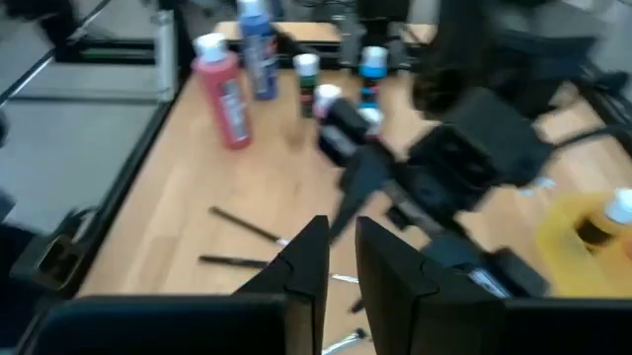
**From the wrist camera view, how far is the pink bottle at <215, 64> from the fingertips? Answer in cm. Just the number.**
34.2

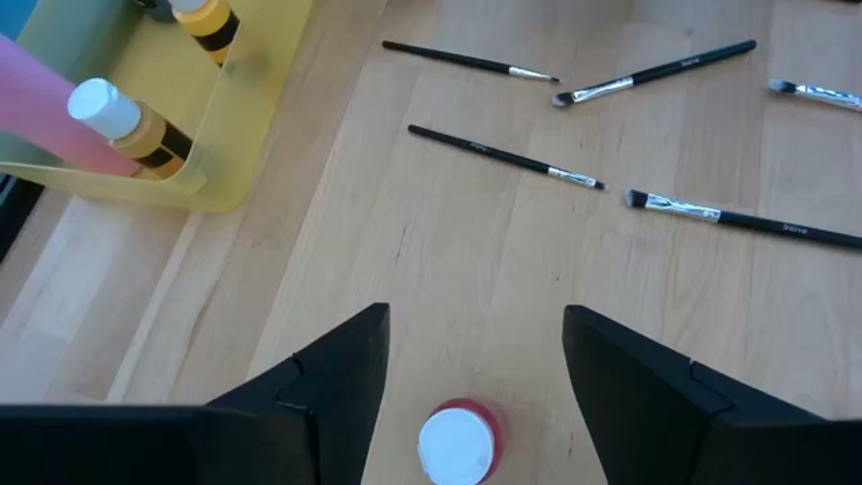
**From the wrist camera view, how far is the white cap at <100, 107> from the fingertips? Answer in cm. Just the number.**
25.2

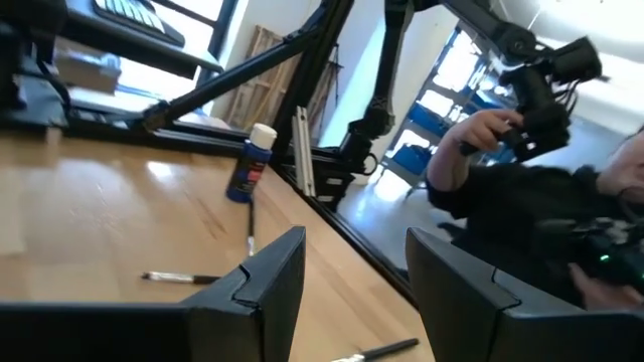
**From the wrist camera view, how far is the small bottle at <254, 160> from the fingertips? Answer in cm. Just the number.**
29.8

